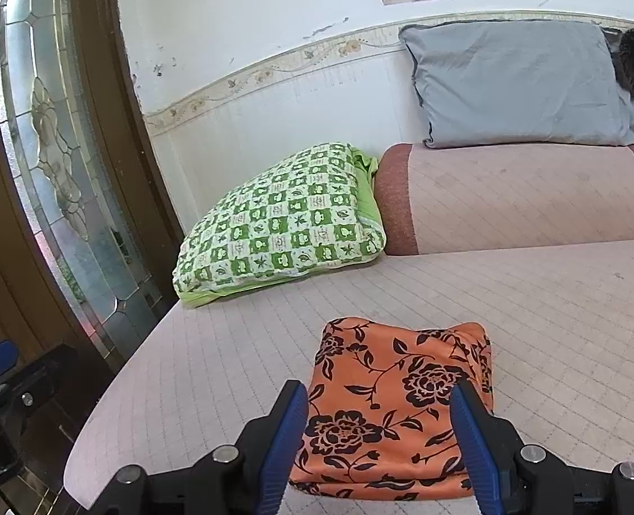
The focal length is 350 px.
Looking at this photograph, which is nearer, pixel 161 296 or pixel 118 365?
pixel 118 365

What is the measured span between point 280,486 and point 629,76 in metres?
1.143

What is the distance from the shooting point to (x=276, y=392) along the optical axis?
49.9 cm

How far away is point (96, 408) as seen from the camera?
597 mm

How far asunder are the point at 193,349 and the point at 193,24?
112.5 cm

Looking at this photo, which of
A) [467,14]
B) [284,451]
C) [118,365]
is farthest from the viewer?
[118,365]

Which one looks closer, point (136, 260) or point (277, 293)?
point (277, 293)

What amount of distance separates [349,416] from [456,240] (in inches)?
20.96

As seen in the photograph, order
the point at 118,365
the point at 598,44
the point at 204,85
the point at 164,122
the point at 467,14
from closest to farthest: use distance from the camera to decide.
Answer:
the point at 598,44 → the point at 467,14 → the point at 118,365 → the point at 204,85 → the point at 164,122

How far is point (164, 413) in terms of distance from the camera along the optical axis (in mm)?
515

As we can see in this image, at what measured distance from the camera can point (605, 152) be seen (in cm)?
61.7

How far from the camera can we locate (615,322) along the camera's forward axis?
1.290 feet

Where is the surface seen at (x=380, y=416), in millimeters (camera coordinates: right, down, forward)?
(68, 177, 355)

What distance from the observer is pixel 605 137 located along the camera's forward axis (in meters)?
0.622

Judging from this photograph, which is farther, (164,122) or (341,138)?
(164,122)

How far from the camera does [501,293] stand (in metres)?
0.560

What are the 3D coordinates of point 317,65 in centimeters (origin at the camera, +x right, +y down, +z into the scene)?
(-1.9, -60.2, 97.4)

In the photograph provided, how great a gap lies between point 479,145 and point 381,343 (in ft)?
2.008

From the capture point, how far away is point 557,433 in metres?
0.292

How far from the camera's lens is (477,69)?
726 mm

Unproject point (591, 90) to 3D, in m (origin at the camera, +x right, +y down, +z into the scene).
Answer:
(0.672, -0.467, 0.612)

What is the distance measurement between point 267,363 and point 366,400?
23.6 cm

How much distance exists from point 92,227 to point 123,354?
43.3cm
